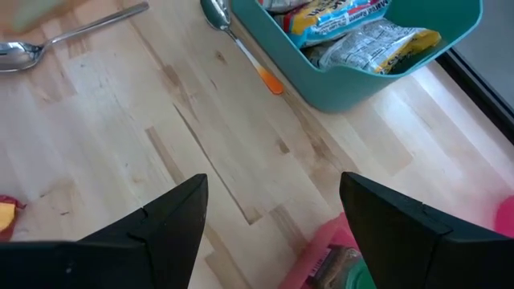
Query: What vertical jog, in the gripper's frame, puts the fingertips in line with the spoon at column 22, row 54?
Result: 4.6 cm up.
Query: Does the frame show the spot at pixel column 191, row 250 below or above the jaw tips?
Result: Below.
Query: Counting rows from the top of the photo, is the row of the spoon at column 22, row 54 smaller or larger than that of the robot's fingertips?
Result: Smaller.
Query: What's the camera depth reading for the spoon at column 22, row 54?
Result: 30.2 cm.
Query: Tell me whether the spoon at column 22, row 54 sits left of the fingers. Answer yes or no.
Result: Yes.
